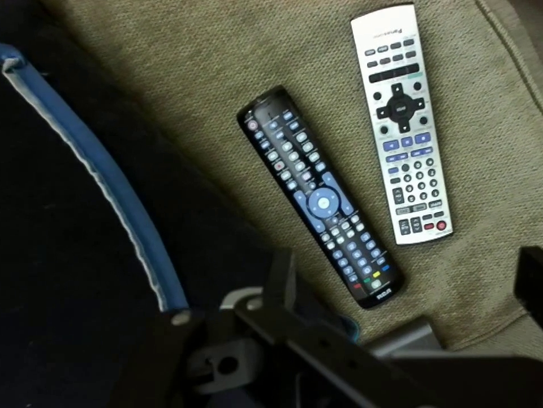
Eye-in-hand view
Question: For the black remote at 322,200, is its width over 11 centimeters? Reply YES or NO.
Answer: NO

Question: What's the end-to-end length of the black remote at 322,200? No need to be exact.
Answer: 20 centimeters

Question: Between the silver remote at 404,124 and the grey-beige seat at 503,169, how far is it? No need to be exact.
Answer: 10 centimeters

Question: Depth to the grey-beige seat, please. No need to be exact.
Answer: 36 centimeters

